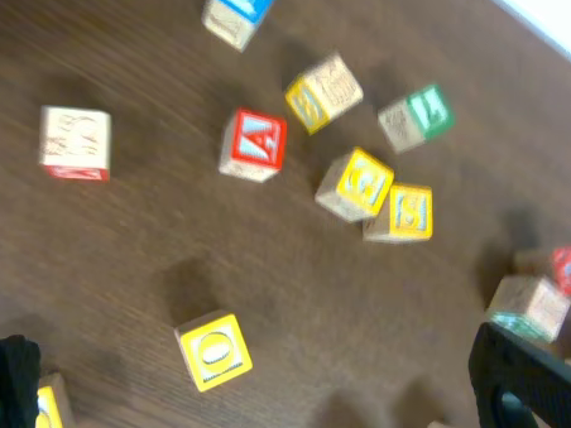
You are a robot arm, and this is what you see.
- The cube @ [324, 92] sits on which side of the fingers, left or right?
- right
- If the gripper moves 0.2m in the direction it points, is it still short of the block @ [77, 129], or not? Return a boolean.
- false
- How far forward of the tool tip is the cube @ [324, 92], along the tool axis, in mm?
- about 186mm
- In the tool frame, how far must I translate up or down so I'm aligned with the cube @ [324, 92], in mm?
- up: 27mm
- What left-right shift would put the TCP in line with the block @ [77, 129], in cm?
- left: 8.3cm
